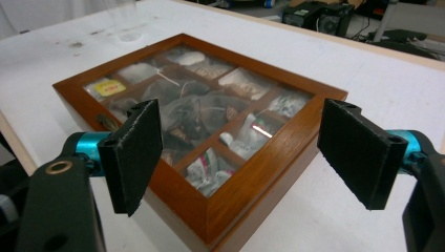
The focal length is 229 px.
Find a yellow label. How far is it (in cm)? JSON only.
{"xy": [109, 87], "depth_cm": 26.5}
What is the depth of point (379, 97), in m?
0.320
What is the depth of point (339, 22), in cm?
155.4
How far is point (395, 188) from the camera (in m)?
0.218
